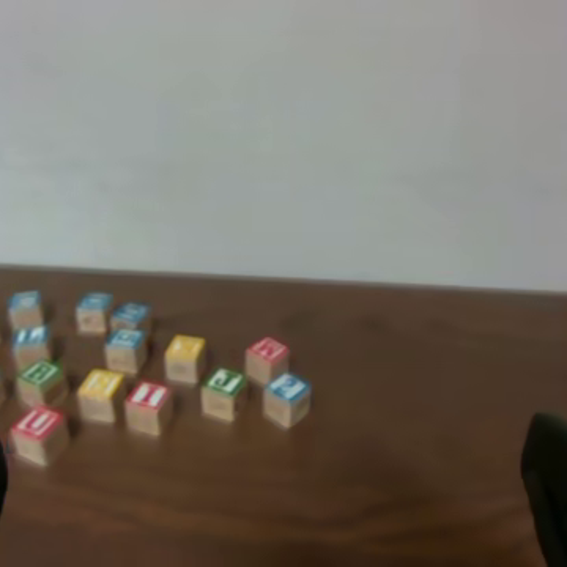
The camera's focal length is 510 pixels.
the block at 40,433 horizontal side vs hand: Left
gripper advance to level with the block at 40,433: 9.1 inches
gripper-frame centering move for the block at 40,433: Left 6.4 inches and down 7.7 inches
